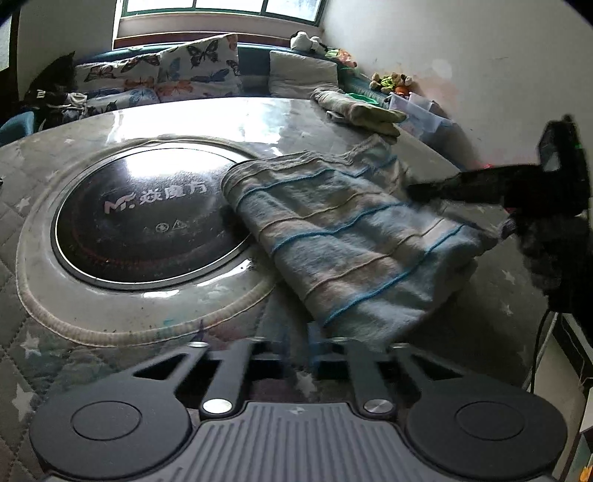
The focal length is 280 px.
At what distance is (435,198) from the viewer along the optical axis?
247 mm

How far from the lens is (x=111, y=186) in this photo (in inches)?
9.88

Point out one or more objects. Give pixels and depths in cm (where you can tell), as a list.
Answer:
- clear plastic box (419, 111)
- padded round table (72, 340): 13.5 cm
- round black induction hob (148, 223): 22.9 cm

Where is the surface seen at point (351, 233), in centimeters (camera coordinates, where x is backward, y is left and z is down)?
(-22.6, -4.3, -2.3)

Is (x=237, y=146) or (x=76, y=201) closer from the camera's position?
(x=76, y=201)

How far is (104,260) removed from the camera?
0.624ft

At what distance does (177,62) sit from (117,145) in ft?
5.171

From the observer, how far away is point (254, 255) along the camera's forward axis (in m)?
0.229

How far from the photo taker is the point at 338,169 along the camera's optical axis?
0.274m

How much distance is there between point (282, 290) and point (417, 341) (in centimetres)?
11.6

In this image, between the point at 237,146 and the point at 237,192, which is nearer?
the point at 237,192

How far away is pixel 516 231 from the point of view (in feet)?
0.663

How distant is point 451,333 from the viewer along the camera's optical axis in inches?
8.43

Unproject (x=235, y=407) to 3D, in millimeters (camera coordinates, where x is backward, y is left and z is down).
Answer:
(-60, 16, 36)

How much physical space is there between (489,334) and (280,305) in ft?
0.688

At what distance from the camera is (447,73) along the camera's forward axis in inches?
55.72

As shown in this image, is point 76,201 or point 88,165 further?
point 88,165

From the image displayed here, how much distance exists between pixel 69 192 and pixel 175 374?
298mm
